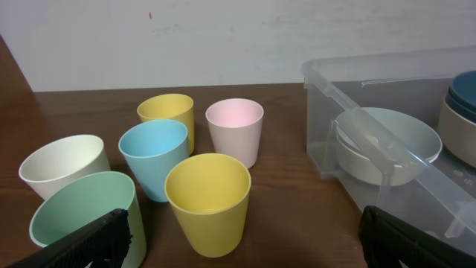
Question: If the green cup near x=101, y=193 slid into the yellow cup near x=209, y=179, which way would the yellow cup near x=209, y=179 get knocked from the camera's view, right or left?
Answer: Right

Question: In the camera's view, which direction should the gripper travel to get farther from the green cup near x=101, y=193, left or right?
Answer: Right

